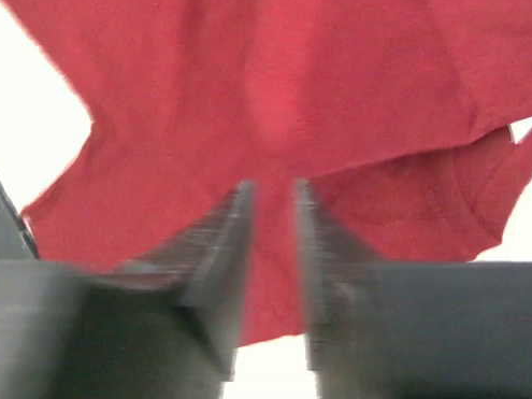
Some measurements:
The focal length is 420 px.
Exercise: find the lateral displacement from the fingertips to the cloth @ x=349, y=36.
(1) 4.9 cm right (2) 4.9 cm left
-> 1
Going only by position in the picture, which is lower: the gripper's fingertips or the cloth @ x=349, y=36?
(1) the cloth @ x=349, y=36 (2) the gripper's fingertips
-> 2
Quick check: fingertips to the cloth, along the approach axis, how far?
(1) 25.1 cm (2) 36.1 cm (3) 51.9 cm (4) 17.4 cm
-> 4
